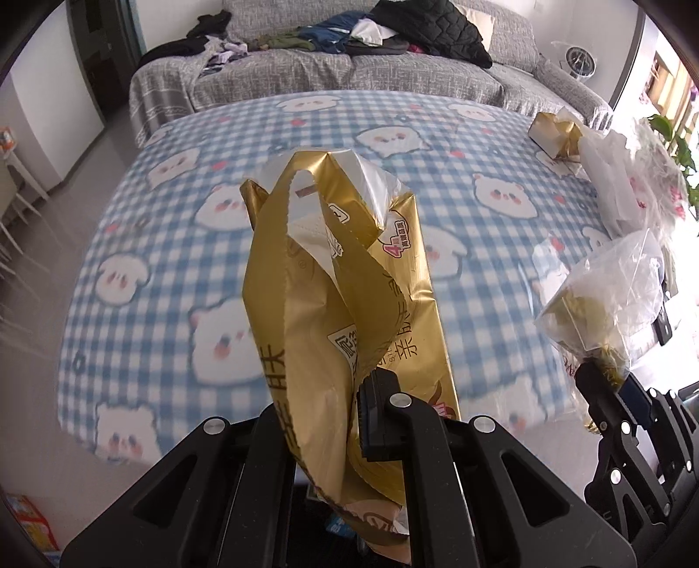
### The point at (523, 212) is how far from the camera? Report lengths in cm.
29.1 cm

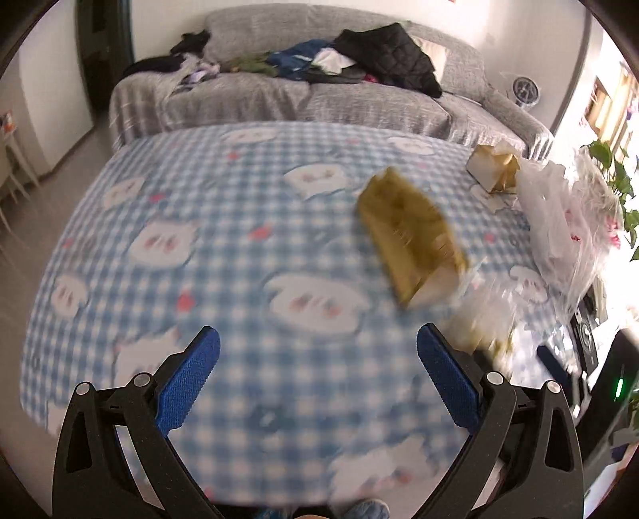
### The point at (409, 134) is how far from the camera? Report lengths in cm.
49.4 cm

